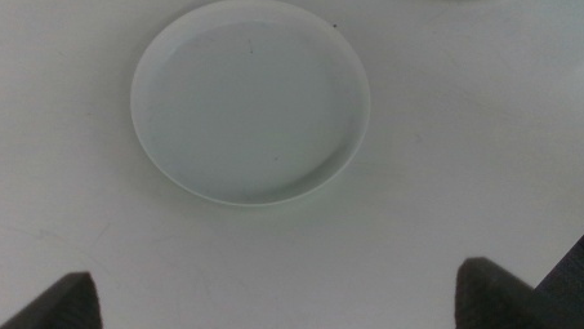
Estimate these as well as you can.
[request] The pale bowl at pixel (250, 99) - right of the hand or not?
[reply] no
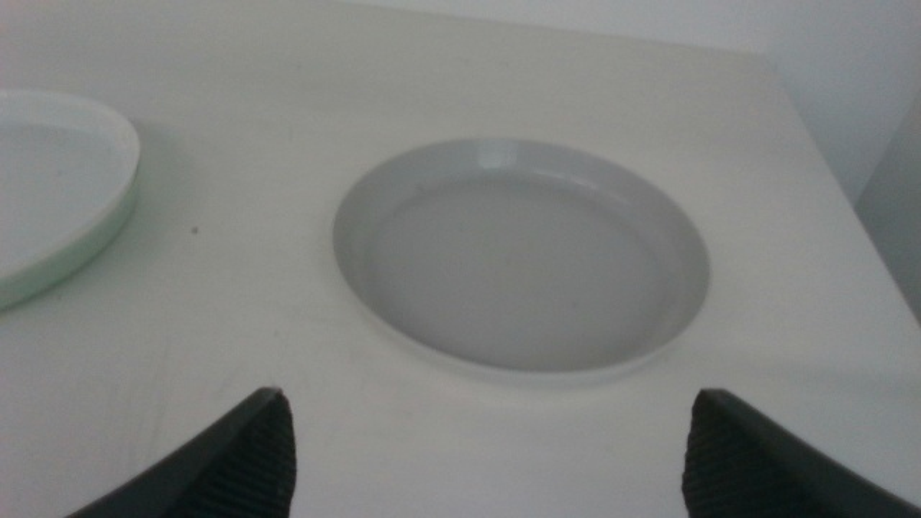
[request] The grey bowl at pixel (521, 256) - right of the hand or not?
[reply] yes
